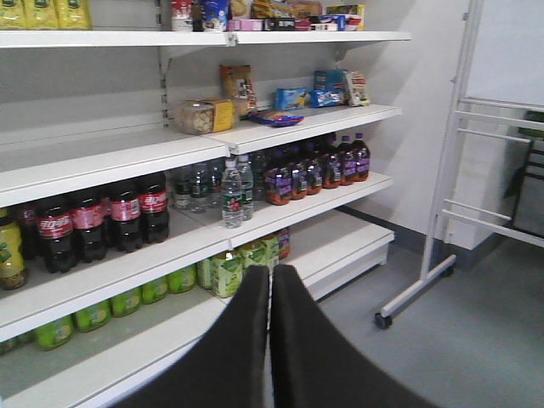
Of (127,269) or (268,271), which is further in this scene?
(127,269)

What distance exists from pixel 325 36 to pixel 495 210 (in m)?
1.20

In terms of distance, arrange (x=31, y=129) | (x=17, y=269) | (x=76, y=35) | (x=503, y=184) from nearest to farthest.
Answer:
1. (x=76, y=35)
2. (x=17, y=269)
3. (x=31, y=129)
4. (x=503, y=184)

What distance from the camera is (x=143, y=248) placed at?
122.8cm

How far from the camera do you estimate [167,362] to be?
3.835ft

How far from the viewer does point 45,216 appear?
3.415 feet

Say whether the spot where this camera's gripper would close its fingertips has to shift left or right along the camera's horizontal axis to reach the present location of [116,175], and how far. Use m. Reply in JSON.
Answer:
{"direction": "left", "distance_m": 0.358}

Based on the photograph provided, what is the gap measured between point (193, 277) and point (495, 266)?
1.42 meters

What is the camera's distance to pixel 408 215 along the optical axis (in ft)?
6.78

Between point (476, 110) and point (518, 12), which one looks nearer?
point (518, 12)

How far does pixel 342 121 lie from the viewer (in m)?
1.50

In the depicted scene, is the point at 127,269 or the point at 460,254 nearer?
the point at 127,269

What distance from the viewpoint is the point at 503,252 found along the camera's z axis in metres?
2.11

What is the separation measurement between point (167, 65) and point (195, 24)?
0.21 meters

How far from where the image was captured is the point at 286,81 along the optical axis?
1756mm

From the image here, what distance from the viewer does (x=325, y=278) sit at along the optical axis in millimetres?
1661

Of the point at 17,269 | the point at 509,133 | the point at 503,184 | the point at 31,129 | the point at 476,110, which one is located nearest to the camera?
the point at 17,269

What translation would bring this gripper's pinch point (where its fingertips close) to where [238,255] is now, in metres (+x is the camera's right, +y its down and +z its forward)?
(-0.106, 0.185, 1.280)

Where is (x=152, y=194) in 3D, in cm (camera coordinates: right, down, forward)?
(-33.3, 0.9, 119.5)

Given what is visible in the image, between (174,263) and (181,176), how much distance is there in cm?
38.9

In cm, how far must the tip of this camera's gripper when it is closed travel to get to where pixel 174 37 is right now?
96.4

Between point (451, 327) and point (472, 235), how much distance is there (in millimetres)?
493

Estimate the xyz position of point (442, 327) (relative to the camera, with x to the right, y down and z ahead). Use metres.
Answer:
(0.635, 0.505, 1.565)

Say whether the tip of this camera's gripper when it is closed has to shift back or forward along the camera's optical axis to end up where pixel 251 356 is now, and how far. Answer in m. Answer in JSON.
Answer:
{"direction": "back", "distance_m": 0.048}

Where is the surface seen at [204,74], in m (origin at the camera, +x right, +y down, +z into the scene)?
(-0.229, -0.405, 1.465)

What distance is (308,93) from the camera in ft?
6.09

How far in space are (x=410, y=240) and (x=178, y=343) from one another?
1.31m
